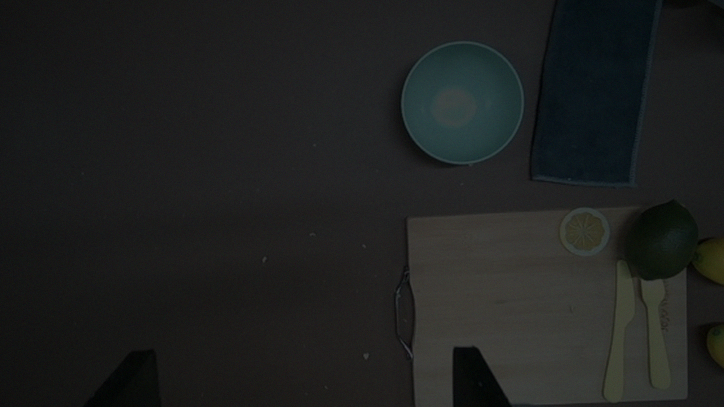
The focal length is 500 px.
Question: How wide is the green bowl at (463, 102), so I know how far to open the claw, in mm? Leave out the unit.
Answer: 133

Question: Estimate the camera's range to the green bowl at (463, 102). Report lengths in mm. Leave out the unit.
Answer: 583

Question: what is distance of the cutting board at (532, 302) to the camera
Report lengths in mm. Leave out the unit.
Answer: 594

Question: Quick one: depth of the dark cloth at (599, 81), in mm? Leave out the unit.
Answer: 583

